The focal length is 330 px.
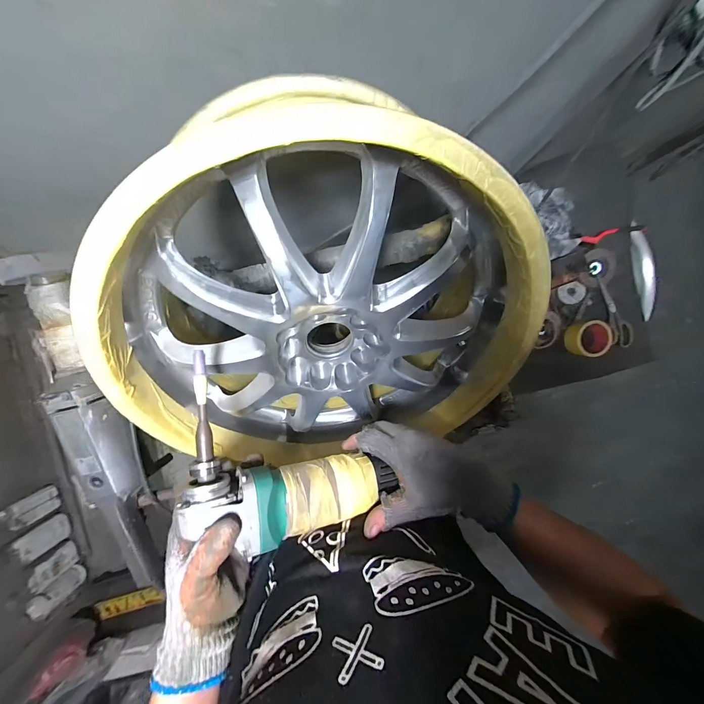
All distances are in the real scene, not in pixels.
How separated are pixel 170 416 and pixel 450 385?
1.255 ft

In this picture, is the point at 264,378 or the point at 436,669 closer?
the point at 436,669

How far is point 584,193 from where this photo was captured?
0.770 meters

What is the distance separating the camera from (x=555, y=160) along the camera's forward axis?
28.25 inches

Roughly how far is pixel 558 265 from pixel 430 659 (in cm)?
79.5

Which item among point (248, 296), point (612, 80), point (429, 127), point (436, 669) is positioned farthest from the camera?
point (612, 80)

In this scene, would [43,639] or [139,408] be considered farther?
[43,639]

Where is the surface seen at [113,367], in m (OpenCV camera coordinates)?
(-0.234, 0.015, 0.326)

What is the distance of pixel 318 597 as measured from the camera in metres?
0.269

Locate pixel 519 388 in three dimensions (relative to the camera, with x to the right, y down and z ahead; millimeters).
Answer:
(594, 128, 1173)

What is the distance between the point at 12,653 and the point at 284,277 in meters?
1.422

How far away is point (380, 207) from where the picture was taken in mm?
287

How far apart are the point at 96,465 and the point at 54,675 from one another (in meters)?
0.953

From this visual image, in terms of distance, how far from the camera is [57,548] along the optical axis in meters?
1.095

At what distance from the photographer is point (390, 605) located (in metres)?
0.240

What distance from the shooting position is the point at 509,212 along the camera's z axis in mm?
274

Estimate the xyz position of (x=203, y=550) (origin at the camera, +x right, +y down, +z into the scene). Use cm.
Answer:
(-11.8, 15.7, 26.2)

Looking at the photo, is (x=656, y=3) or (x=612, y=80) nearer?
(x=656, y=3)

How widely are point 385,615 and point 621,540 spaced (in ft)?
4.995

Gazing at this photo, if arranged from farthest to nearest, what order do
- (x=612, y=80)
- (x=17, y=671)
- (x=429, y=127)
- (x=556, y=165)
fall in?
(x=17, y=671)
(x=556, y=165)
(x=612, y=80)
(x=429, y=127)

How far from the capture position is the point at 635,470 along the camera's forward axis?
116.4 cm

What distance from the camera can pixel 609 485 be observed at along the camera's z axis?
44.73 inches

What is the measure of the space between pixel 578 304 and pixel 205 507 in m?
0.858
